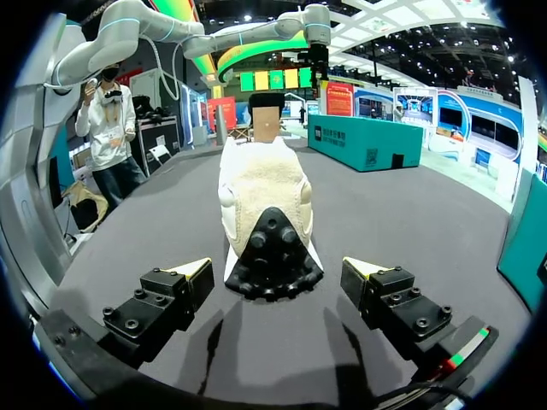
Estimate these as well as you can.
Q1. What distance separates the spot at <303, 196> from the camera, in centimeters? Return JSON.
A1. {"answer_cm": 12.9}

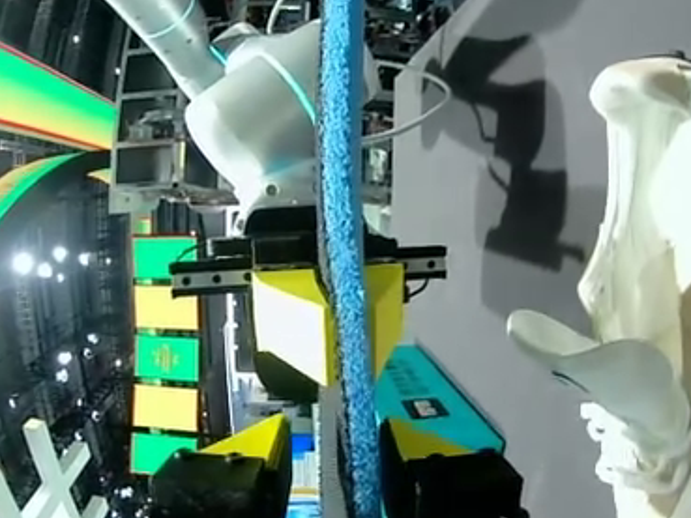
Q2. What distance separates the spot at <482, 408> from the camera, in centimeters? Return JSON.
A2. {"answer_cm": 48.2}

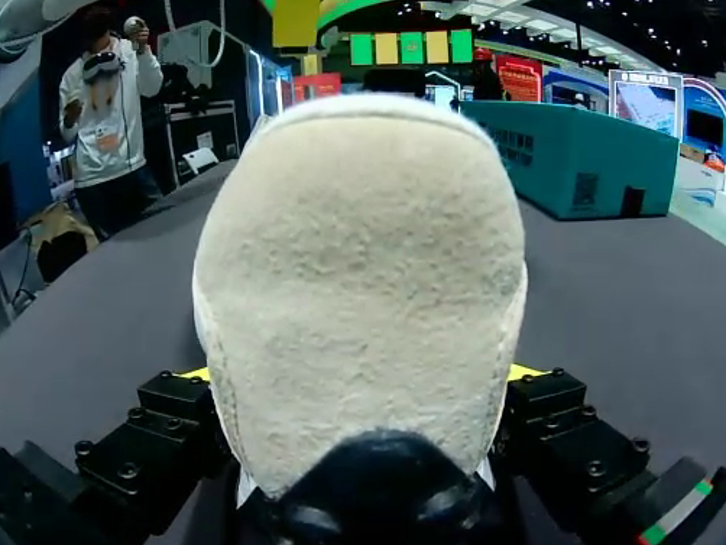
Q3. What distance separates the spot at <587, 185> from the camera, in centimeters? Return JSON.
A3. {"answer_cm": 29.2}

